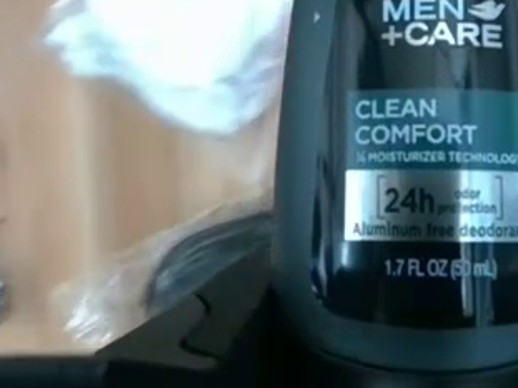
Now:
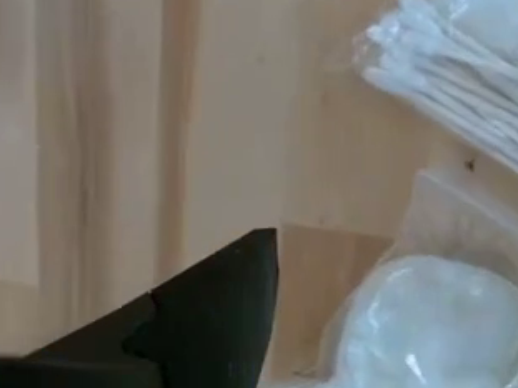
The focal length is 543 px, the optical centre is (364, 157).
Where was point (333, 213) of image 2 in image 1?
out of view
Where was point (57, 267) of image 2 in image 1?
out of view
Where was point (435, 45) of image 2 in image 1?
out of view
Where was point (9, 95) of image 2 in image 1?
out of view
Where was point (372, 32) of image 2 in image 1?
out of view
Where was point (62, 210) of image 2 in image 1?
out of view
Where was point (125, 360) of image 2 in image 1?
on the gripper
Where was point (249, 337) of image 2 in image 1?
on the gripper
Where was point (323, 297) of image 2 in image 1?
out of view
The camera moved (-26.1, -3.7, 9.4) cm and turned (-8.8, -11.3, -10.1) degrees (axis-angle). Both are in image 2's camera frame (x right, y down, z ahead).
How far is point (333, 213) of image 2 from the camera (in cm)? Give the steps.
Match in image 1: out of view, so can't triangulate
Estimated depth ≈ 17.1 cm
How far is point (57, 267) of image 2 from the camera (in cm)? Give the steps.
Match in image 1: out of view, so can't triangulate
Estimated depth ≈ 18.7 cm
